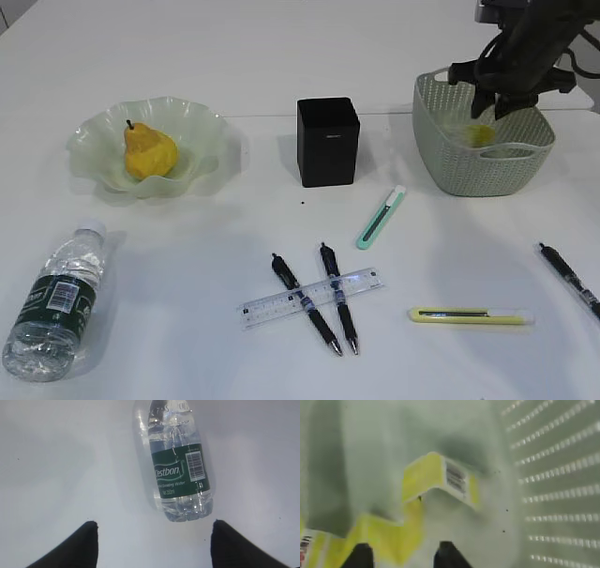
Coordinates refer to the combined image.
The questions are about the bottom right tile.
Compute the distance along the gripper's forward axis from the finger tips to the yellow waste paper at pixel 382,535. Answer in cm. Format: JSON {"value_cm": 7.1}
